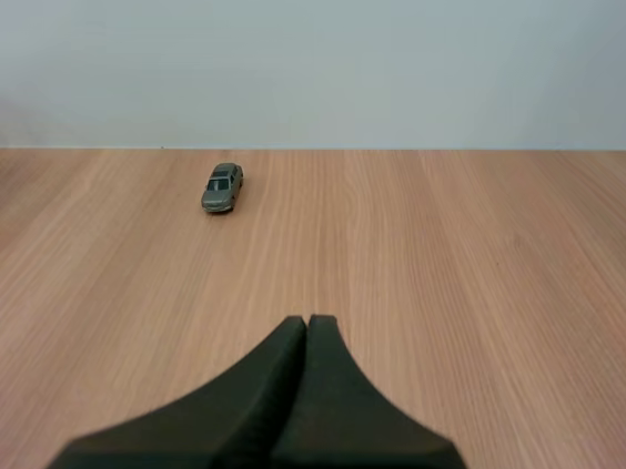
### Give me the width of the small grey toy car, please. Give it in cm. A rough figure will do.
3 centimeters

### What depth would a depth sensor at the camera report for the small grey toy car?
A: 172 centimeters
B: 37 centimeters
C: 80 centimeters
B

